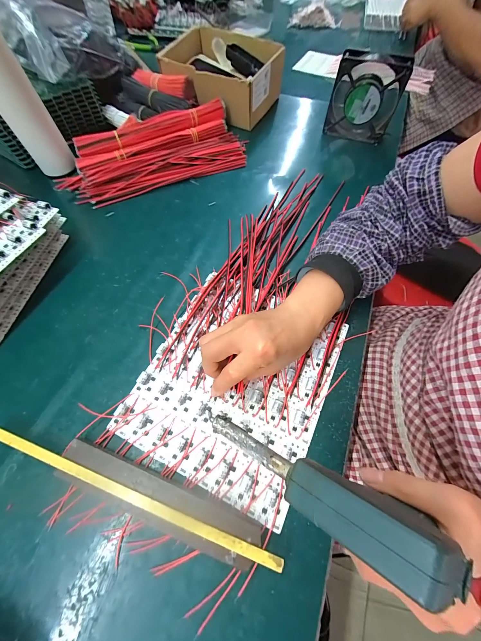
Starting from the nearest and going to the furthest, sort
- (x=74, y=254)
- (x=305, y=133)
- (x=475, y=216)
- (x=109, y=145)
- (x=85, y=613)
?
(x=85, y=613)
(x=475, y=216)
(x=74, y=254)
(x=109, y=145)
(x=305, y=133)

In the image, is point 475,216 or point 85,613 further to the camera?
point 475,216

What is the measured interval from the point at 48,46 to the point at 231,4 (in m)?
0.892

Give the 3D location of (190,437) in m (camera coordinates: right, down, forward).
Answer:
(-0.054, 0.126, 0.271)

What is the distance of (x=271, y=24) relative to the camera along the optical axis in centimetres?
86.8

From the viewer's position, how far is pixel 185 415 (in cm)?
28.1

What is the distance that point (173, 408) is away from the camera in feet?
0.930

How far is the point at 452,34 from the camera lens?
0.710m

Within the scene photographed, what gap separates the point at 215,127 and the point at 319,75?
394mm

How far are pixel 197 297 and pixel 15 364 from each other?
0.235 metres

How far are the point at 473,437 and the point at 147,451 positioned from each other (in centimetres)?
29.0

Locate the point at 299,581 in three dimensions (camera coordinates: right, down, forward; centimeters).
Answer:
(5.2, 22.9, 22.1)

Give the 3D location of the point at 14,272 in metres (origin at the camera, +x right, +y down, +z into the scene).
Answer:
(-0.304, -0.065, 0.339)

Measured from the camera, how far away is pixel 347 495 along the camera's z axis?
0.141m

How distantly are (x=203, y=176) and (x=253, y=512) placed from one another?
525mm

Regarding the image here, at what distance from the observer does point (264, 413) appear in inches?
11.08

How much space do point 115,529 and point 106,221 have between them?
0.431m

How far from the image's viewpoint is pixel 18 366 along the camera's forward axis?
30.6 centimetres

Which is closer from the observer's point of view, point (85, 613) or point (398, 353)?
point (85, 613)

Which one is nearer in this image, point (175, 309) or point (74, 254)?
point (175, 309)

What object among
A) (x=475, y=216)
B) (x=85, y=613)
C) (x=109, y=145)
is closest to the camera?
(x=85, y=613)

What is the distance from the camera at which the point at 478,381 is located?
0.192 meters

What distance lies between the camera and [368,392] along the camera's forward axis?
34.1cm
